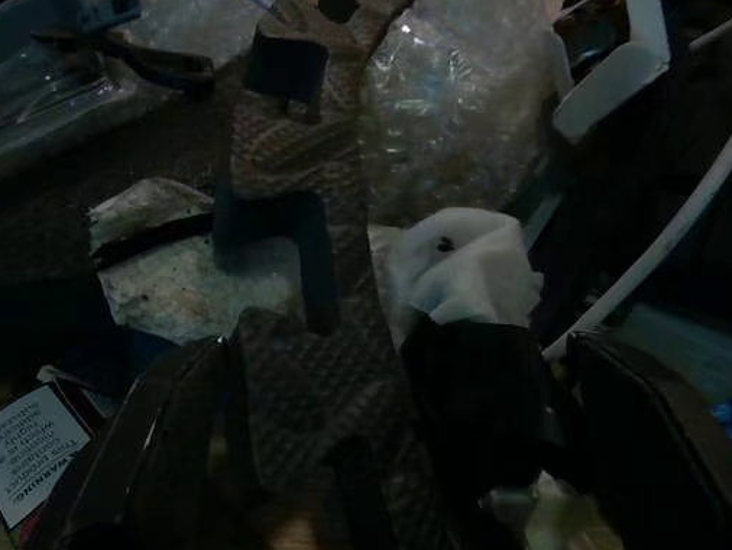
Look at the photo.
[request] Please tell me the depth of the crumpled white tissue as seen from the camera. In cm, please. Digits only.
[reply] 10.8
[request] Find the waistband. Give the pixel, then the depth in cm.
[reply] No waistband in view
